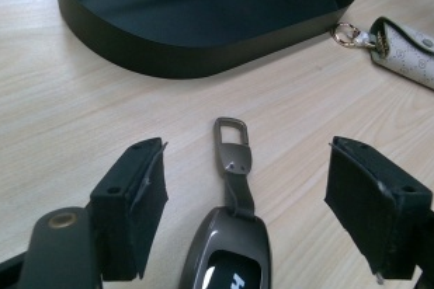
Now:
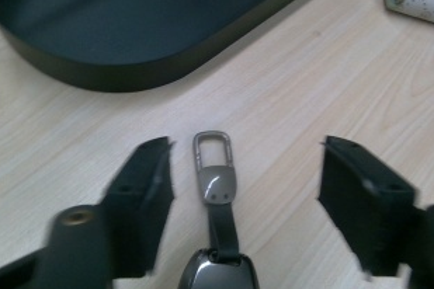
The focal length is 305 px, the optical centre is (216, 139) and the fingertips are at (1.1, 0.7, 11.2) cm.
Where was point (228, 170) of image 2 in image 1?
[244, 149]
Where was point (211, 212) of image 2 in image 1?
[228, 179]
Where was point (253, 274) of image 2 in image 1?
[266, 234]
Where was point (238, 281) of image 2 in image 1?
[253, 235]
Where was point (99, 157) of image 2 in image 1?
[129, 121]
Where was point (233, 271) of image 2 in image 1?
[249, 226]
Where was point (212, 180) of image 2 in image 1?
[230, 154]
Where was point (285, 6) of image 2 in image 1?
[294, 44]
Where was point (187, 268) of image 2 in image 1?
[204, 222]
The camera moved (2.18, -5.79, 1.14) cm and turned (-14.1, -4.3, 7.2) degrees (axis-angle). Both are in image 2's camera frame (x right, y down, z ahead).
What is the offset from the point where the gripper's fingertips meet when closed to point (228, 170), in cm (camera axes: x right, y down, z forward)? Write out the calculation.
Match in image 1: (244, 149)
Lens distortion: small
Without the rotation = (244, 149) rotated by (14.1, 4.3, -7.2) degrees = (265, 68)
Parallax in y = 68 - 170 = -102 px
Pixels from centre = 68 - 139 = -71 px
Depth = (focal length * move down - pixels from centre * move ahead) / parallax = (305 * (-5.79) - (-71) * 1.14) / (-102) = (-1765.95 - (-80.94)) / (-102) = -1685.01 / (-102) = 16.5 cm
Right of the camera = (x - centre x) * depth / focal length = (228 - 216) * 16.5 / 305 = 0.6 cm
Down from the camera = (y - centre y) * depth / focal length = (170 - 139) * 16.5 / 305 = 1.7 cm
Offset = (right, down, depth) - fingertips = (0.6, 1.7, 16.5) - (1.1, 0.7, 11.2) = (-0.5, 1.0, 5.3) cm
Between the fingers? no
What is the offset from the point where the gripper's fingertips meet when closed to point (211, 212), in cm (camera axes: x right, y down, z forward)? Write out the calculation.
Match in image 1: (228, 179)
Lens distortion: small
Without the rotation = (228, 179) rotated by (14.1, 4.3, -7.2) degrees = (251, 100)
Parallax in y = 100 - 212 = -112 px
Pixels from centre = 100 - 139 = -39 px
Depth = (focal length * move down - pixels from centre * move ahead) / parallax = (305 * (-5.79) - (-39) * 1.14) / (-112) = (-1765.95 - (-44.46)) / (-112) = -1721.49 / (-112) = 15.4 cm
Right of the camera = (x - centre x) * depth / focal length = (211 - 216) * 15.4 / 305 = -0.3 cm
Down from the camera = (y - centre y) * depth / focal length = (212 - 139) * 15.4 / 305 = 3.7 cm
Offset = (right, down, depth) - fingertips = (-0.3, 3.7, 15.4) - (1.1, 0.7, 11.2) = (-1.4, 3.0, 4.2) cm
Between the fingers? no
